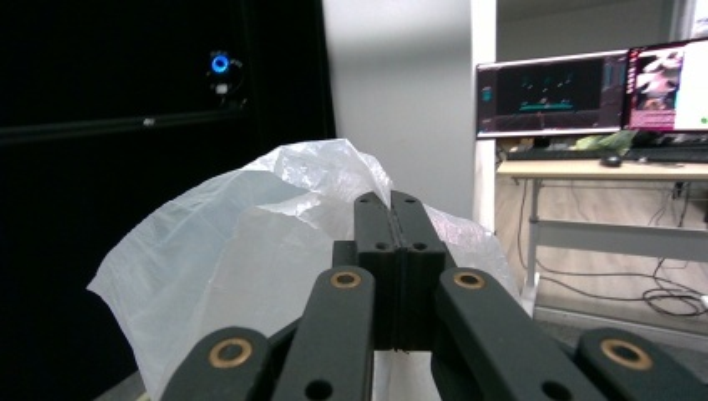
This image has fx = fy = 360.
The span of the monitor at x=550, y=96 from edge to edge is 0.34 meters.
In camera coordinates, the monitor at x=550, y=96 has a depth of 1.64 meters.
